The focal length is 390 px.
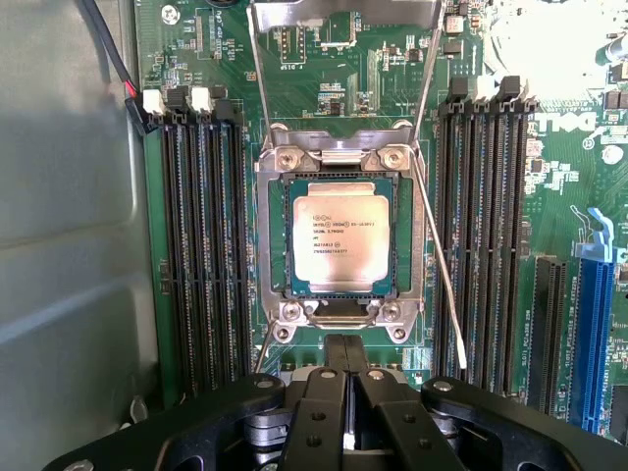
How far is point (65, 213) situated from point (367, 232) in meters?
0.117

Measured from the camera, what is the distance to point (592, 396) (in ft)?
0.583

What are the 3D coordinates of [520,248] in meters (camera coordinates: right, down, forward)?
(0.096, 0.004, 0.177)

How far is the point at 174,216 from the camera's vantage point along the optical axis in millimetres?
181

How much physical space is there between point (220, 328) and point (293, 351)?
0.038 metres

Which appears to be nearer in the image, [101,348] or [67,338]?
[67,338]

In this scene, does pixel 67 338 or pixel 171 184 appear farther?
pixel 171 184

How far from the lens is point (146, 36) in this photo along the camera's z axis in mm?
173

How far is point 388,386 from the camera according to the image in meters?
0.105

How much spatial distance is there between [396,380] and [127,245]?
128 millimetres

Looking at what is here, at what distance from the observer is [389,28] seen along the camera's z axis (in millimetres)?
168

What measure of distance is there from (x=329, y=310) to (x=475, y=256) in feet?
0.236

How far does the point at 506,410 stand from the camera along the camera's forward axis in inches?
3.56

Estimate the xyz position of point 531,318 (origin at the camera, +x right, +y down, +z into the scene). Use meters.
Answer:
(0.104, 0.037, 0.183)

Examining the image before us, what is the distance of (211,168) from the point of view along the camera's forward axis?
6.96 inches

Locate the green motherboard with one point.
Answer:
[295, 87]

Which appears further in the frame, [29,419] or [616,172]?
[616,172]

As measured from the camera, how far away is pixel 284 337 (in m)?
0.189

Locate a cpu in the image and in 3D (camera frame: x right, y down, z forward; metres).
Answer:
[340, 239], at (0.012, 0.000, 0.174)
